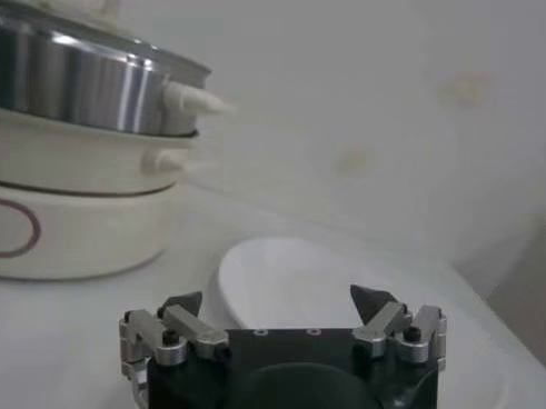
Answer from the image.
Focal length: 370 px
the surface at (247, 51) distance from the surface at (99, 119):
47 cm
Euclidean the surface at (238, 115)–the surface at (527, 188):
58 cm
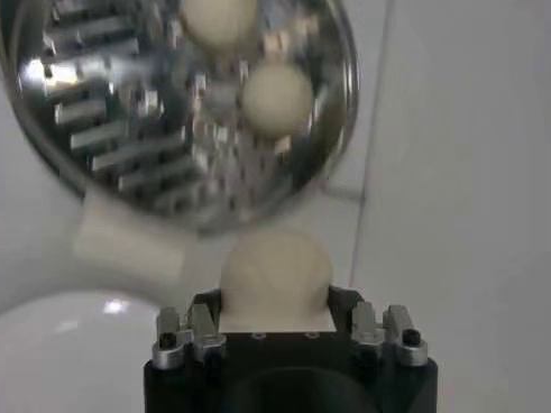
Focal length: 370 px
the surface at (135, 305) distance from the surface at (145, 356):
7 cm
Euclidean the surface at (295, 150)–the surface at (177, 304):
25 cm
